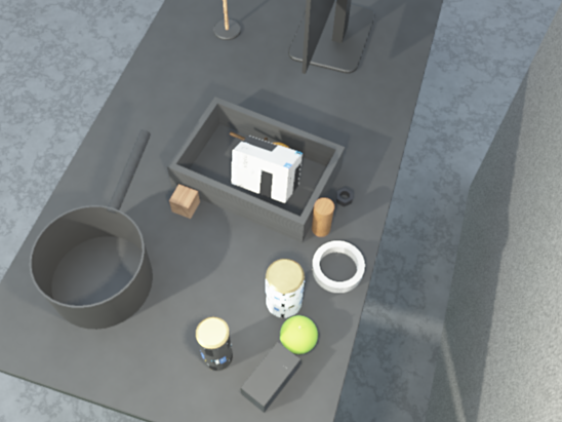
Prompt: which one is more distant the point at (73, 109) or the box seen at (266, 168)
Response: That would be the point at (73, 109).

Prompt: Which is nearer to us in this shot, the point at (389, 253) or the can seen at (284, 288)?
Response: The can seen at (284, 288) is the nearer one.

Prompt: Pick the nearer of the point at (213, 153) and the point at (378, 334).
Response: The nearer one is the point at (213, 153).

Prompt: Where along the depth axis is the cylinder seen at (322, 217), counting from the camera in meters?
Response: The depth is 1.21 metres.

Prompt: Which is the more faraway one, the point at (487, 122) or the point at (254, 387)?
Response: It would be the point at (487, 122).

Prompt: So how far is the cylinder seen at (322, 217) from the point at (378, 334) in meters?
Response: Just about 1.02 metres.

